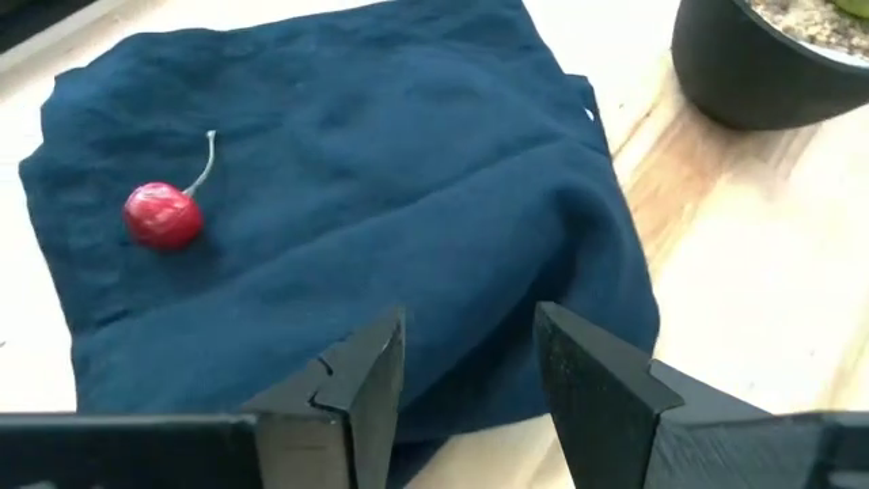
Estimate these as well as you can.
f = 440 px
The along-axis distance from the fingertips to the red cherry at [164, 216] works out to 2 inches.
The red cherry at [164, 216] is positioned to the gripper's left.
